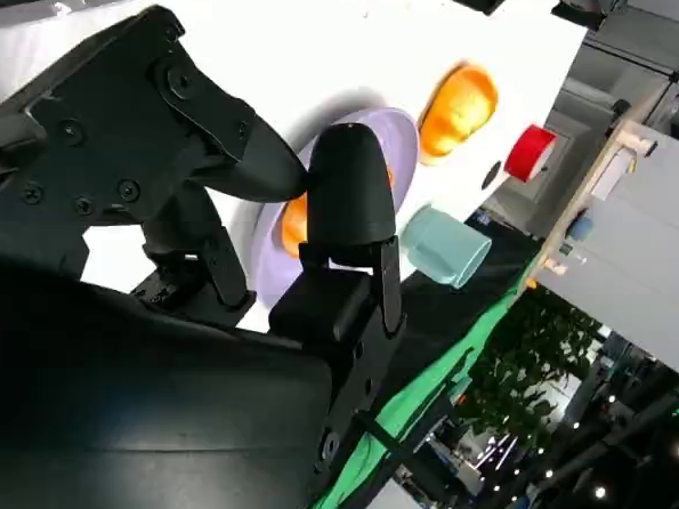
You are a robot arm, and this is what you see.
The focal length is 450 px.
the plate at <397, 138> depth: 0.39 meters.
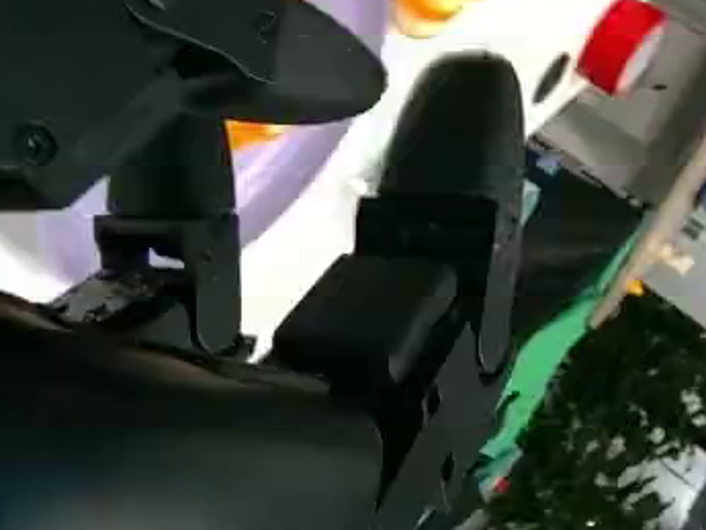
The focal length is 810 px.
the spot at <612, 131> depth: 2.21 meters.
